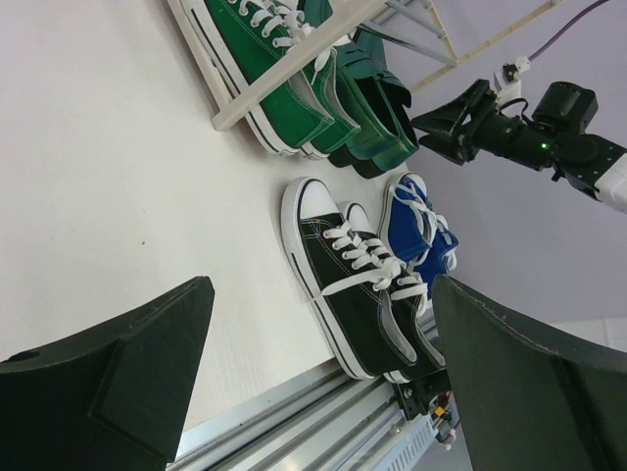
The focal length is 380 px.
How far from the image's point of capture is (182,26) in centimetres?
41.5

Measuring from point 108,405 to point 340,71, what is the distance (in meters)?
0.54

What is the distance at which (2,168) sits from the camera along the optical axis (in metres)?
0.26

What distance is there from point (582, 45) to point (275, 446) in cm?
84.5

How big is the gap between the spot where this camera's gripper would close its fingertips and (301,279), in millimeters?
296

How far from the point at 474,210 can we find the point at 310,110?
0.56 metres

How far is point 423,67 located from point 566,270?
54.0cm

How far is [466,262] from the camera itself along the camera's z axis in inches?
33.80

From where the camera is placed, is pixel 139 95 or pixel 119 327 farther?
pixel 139 95

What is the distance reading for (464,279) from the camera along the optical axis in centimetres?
86.4

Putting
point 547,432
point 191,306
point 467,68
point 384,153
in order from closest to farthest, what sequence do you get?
point 547,432 → point 191,306 → point 384,153 → point 467,68

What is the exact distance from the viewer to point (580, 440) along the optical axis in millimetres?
65

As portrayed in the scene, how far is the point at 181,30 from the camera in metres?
0.42

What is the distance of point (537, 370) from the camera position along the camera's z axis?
0.07 m

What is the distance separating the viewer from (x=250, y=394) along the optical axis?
34.6 cm

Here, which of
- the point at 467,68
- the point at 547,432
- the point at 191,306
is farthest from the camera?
the point at 467,68

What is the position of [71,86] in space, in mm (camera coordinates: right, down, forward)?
(-205, -124, 314)

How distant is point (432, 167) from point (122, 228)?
73.8cm

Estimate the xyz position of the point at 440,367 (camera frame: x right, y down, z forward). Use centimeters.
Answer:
(15.0, 16.1, 46.8)

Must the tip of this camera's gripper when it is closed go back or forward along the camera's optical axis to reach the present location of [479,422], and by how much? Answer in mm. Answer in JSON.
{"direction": "back", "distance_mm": 45}

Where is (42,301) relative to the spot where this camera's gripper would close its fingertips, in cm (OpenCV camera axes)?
(-18.3, 2.4, 10.0)

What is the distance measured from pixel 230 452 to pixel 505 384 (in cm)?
30.2

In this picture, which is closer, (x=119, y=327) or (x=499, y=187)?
(x=119, y=327)

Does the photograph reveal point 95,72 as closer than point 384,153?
Yes

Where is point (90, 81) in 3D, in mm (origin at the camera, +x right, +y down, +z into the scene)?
(-198, -134, 329)

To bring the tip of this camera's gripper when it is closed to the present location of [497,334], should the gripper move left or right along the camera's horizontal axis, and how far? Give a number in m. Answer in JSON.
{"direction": "right", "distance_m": 0.043}

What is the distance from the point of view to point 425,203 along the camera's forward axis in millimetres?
709
